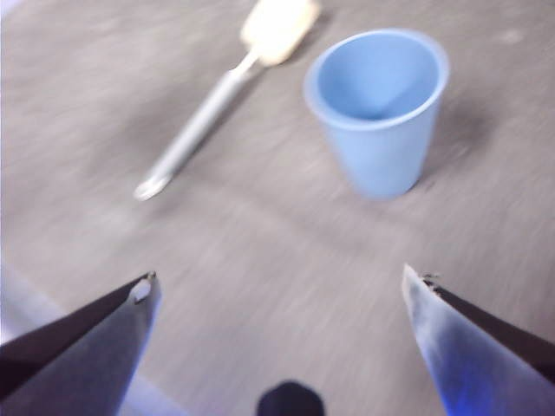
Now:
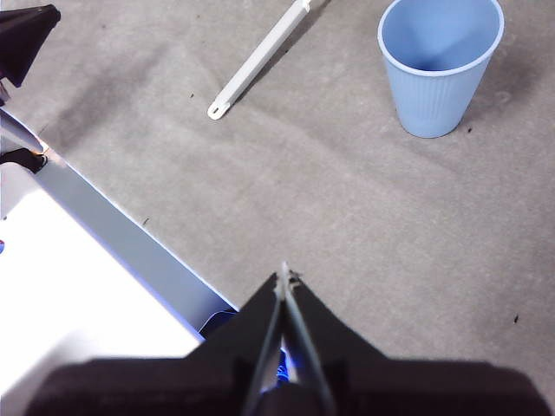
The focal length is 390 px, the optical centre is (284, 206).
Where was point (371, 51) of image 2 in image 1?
[315, 114]
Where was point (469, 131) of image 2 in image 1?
[431, 186]
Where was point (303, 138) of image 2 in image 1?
[249, 209]
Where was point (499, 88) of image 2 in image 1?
[455, 140]
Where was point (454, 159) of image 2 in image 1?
[419, 218]
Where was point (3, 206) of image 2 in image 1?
out of view
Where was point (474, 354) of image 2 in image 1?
out of view
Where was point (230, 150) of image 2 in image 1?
[166, 230]
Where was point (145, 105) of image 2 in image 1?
[70, 189]
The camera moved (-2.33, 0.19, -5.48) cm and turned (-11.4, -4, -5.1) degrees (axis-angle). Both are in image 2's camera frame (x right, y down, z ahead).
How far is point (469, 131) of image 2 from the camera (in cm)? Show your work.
Match in image 1: (431, 186)
Lens distortion: small
Without the rotation = (431, 186) rotated by (11.4, 4, 5.1) degrees = (473, 120)
Disparity in y = 120 − 131 = -11 px
Pixels from centre = 120 − 206 = -86 px
Depth = (focal length × move down − pixels from centre × move ahead) / disparity = (390 × 0.19 − (-86) × (-5.48)) / (-11) = (74.1 − 471.28) / (-11) = -397.18 / (-11) = 36.1 cm
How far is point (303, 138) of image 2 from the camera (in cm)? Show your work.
Match in image 1: (249, 209)
Lens distortion: small
Without the rotation = (249, 209) rotated by (11.4, 4, 5.1) degrees = (279, 129)
Disparity in x = 279 − 303 = -24 px
Pixels from centre = 279 − 284 = -5 px
Depth = (focal length × move right − pixels from centre × move ahead) / disparity = (390 × (-2.33) − (-5) × (-5.48)) / (-24) = (-908.7 − 27.4) / (-24) = -936.1 / (-24) = 39.0 cm
